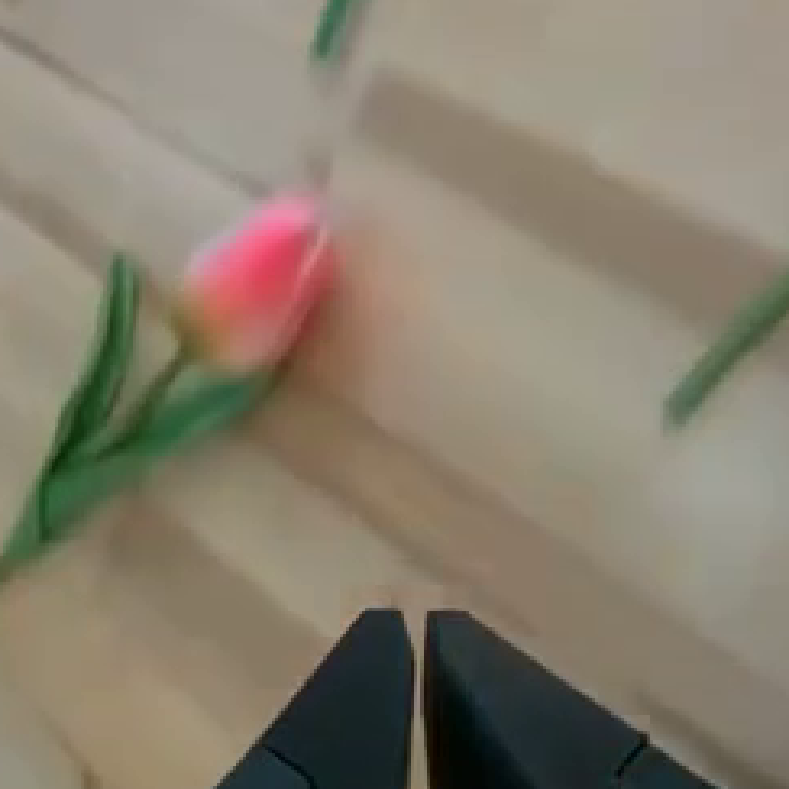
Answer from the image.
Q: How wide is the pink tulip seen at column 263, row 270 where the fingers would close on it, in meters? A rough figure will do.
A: 0.03m.
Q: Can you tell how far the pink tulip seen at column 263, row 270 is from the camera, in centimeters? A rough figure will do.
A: 24cm.
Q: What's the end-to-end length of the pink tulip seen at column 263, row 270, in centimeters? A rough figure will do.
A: 4cm.
